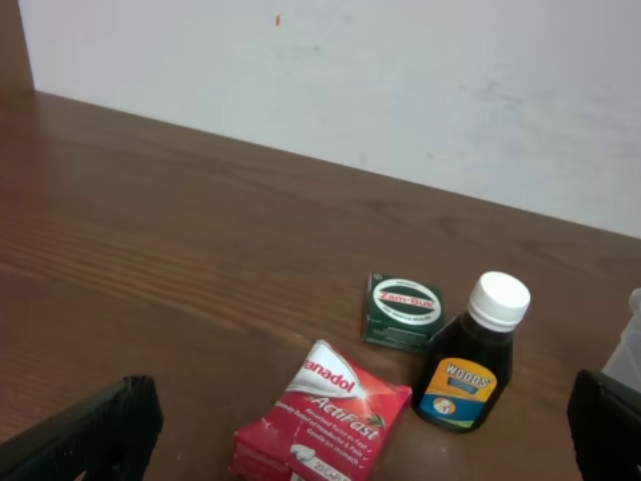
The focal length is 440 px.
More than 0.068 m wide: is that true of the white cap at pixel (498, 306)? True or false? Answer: false
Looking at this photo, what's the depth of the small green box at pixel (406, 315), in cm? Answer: Approximately 33.5 cm.
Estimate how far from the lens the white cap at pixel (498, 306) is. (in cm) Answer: Around 23.0 cm.
